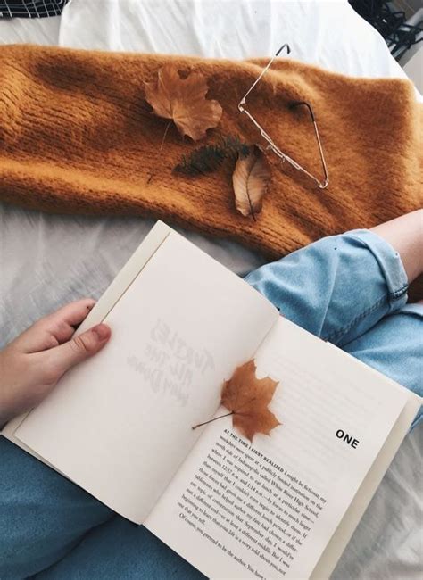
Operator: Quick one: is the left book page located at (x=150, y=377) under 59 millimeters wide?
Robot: no
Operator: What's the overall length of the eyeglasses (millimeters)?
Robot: 133
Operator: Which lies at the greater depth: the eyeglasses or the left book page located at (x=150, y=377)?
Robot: eyeglasses
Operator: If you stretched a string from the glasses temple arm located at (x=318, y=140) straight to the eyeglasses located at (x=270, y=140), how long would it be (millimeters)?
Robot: 52
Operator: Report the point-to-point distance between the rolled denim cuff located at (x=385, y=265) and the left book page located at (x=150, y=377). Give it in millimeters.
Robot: 258
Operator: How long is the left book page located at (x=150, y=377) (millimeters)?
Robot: 221
